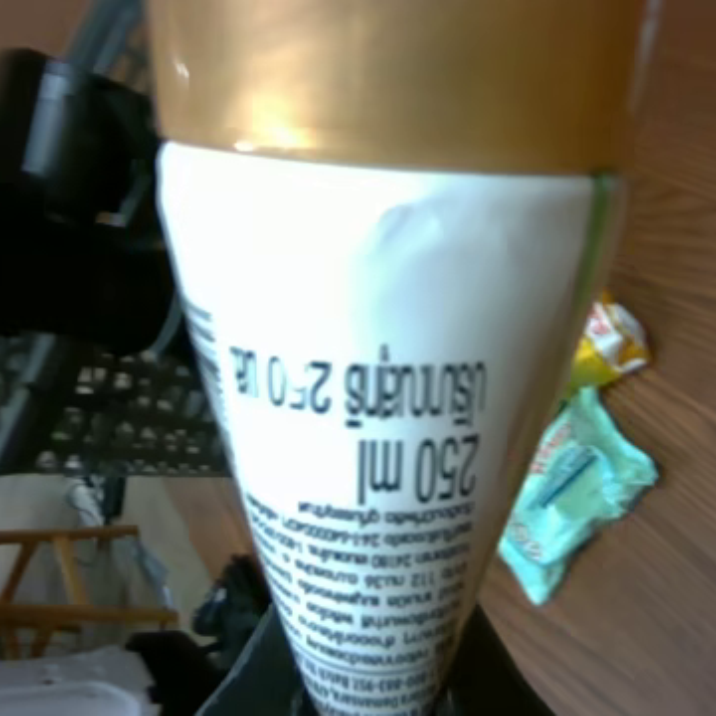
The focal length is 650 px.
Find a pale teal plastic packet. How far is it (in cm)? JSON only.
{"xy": [589, 476], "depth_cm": 41.6}
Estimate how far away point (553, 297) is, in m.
0.052
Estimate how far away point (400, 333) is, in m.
0.048
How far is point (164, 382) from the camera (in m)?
0.485
